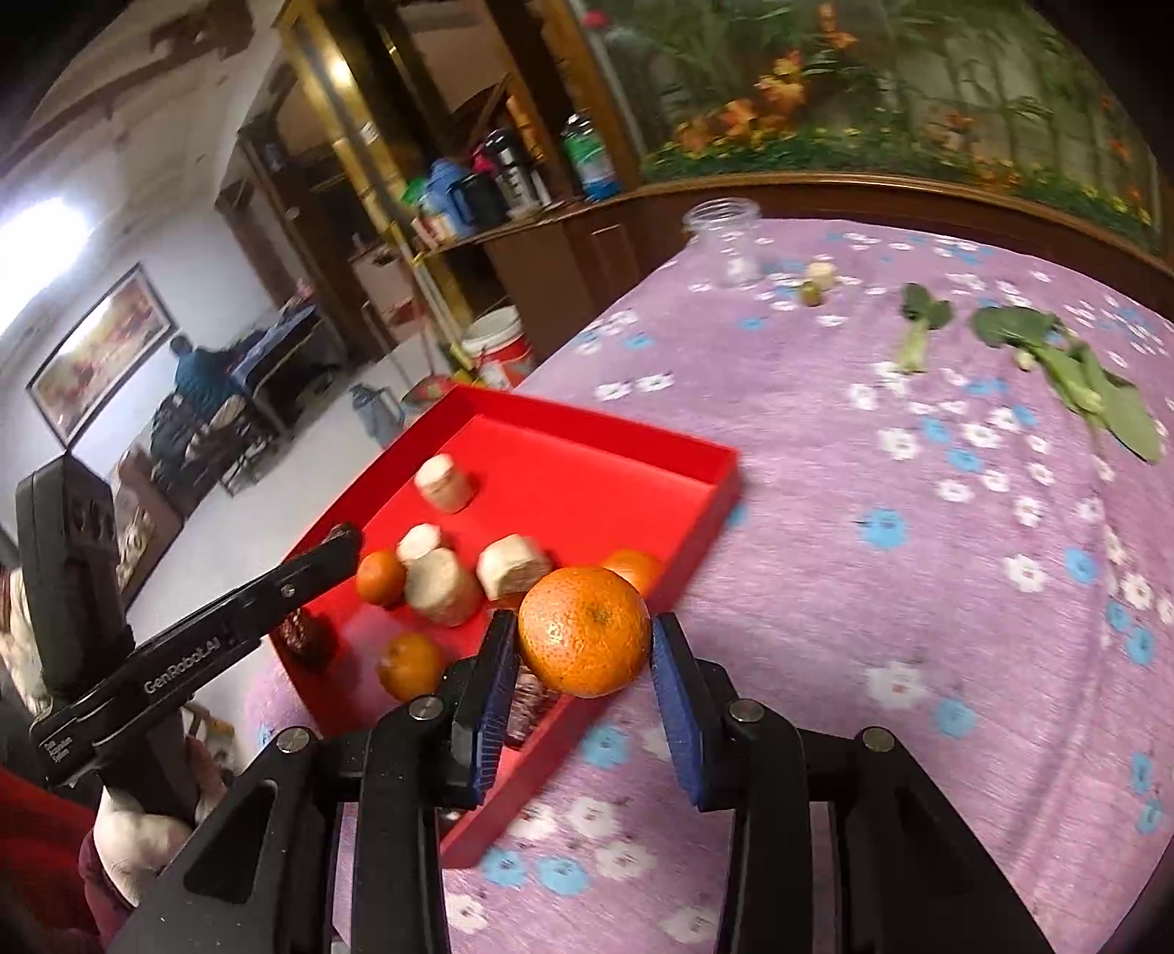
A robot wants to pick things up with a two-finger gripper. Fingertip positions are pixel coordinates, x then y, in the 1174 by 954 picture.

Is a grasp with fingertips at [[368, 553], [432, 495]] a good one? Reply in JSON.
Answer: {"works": false, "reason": "finger_hits_object"}

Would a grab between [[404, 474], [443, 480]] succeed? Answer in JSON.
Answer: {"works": false, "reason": "finger_hits_object"}

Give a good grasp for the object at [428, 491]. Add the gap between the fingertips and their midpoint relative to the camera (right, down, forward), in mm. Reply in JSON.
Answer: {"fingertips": [[419, 526], [481, 465]], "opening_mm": 61, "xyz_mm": [-87, -8, 295]}

